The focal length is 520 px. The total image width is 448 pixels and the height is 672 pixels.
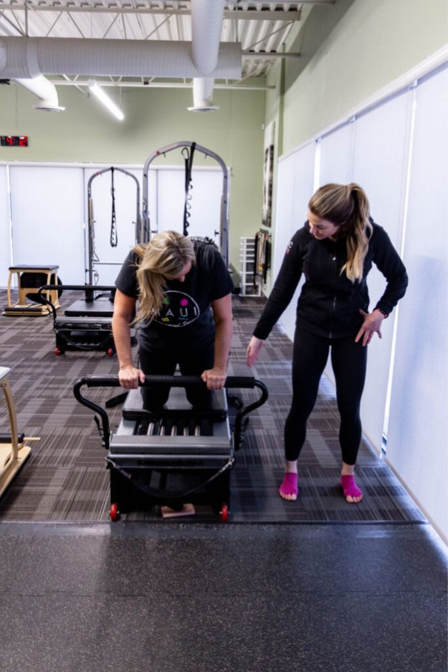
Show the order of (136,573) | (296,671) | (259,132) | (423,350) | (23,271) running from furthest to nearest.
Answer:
(259,132), (23,271), (423,350), (136,573), (296,671)

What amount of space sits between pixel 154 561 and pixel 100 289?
11.0 feet

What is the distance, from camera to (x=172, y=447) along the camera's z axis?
2.23 meters

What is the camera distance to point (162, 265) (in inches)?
76.0

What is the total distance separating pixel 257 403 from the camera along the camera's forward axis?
7.31 feet

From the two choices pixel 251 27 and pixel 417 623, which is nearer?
pixel 417 623

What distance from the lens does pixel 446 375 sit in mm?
2123

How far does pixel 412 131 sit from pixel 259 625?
222cm

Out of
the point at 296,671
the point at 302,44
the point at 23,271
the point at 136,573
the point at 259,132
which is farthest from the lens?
the point at 259,132

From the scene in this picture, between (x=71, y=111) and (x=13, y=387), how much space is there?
6.12m

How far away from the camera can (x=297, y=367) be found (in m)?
2.30

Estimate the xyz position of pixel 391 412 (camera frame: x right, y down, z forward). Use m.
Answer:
(0.88, 0.41, 2.76)

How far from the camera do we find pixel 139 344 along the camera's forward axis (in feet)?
8.02

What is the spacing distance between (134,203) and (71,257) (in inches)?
56.7

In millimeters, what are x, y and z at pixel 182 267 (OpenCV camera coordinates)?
(-157, -258, 1976)

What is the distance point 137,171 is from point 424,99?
6.97 meters

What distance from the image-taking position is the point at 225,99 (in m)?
8.57

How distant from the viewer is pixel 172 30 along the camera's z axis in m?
6.53

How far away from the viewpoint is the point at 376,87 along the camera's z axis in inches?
122

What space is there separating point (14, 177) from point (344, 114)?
6.80 metres

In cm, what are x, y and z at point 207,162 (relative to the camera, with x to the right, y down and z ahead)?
(-28, -292, 878)

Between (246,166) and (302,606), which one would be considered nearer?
(302,606)

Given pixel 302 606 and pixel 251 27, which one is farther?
pixel 251 27
